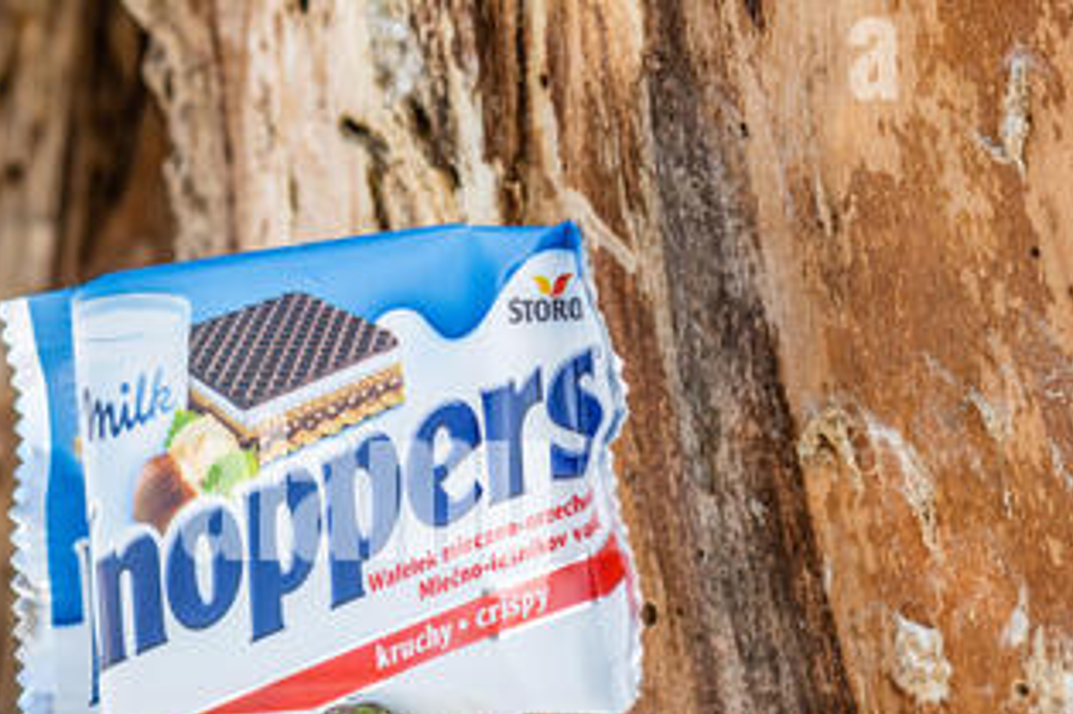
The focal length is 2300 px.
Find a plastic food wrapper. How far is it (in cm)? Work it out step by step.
Pixel: (322, 493)
Edges: (15, 527), (609, 452)
Size in the image = sqrt((609 - 15)^2 + (527 - 452)^2) = 599 px
Actual size: about 8.9 cm
Distance from the camera = focal length * actual size / size in the image = 2300 * 8.9 / 599 = 34.2 cm
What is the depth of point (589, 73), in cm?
37.4
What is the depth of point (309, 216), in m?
0.439
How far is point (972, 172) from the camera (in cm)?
35.3
